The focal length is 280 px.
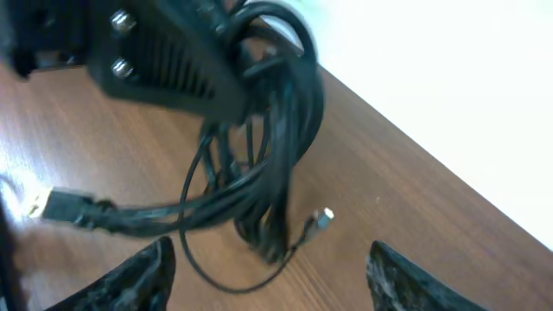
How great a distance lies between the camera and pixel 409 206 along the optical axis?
1.765 ft

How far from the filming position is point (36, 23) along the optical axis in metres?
0.115

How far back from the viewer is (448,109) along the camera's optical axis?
552mm

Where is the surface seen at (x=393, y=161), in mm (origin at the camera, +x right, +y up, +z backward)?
(255, -14, -601)

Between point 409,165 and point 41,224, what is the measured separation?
68.3 centimetres

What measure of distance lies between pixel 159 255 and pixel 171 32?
0.080m

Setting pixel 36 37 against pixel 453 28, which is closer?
pixel 36 37

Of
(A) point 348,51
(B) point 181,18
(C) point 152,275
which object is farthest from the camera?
(A) point 348,51

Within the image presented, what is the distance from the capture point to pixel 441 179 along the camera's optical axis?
58.7 centimetres

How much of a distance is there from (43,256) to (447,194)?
711 millimetres

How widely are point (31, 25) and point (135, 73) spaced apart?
42mm

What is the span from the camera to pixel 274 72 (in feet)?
0.334

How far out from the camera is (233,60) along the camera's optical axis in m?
0.111

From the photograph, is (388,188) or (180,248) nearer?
(180,248)

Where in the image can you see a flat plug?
[60,202]

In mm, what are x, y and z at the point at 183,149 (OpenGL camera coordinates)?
(-179, 9, -553)

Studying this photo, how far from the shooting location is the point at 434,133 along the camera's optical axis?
59.9cm

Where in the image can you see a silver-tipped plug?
[324,215]

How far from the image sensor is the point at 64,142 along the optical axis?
0.529 meters
